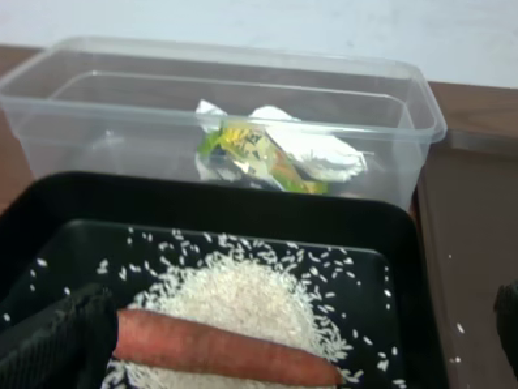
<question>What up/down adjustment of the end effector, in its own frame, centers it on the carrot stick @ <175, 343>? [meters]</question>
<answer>0.114 m down.</answer>
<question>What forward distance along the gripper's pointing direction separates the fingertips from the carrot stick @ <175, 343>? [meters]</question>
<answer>Roughly 0.084 m.</answer>
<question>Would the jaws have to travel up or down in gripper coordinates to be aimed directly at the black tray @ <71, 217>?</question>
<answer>Down.</answer>
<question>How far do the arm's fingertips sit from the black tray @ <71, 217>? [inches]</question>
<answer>Roughly 11.3 in.</answer>
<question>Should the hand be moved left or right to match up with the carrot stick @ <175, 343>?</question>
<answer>Left.</answer>
